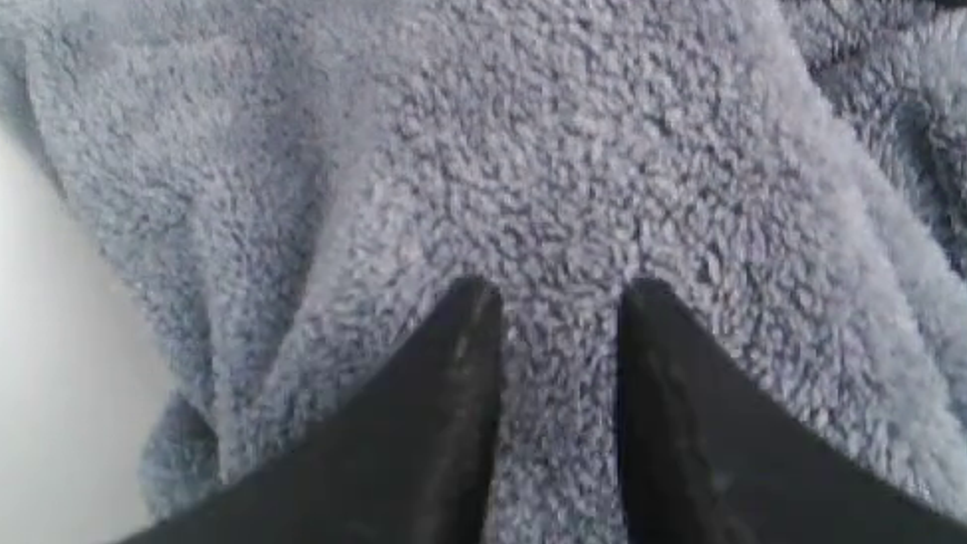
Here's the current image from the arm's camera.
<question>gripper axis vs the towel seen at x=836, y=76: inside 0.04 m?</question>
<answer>nope</answer>
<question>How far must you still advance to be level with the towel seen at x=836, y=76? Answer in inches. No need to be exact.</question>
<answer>3 in</answer>
